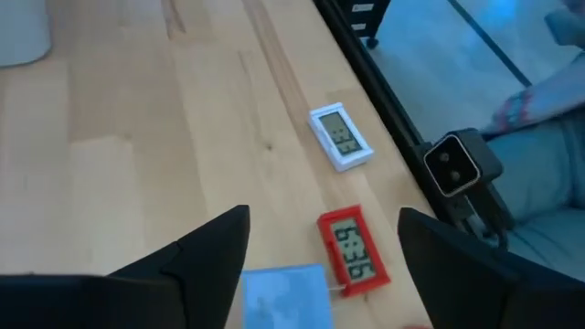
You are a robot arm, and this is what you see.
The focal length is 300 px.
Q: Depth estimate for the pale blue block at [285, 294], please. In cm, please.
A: 18.8cm
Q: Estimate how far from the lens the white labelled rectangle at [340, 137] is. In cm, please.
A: 27.3cm
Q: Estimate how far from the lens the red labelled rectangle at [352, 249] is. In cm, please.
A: 22.4cm
